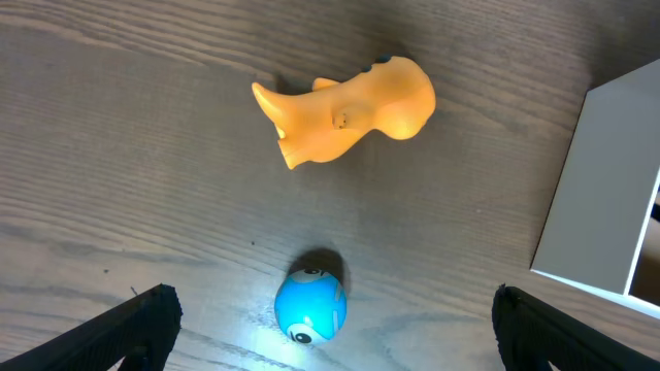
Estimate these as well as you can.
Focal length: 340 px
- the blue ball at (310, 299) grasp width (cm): 5.6
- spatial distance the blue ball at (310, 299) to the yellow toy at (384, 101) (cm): 16.3
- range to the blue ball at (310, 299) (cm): 25.3
